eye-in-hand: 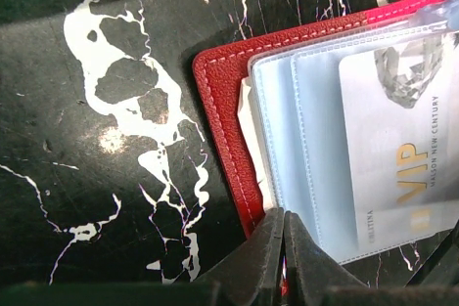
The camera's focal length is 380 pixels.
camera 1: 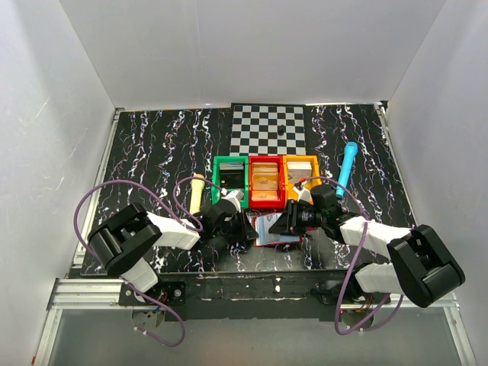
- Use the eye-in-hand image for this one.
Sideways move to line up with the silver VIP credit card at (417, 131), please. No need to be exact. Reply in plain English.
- Measured left/right from the fingertips, the silver VIP credit card at (417, 131) sits 5 cm right.
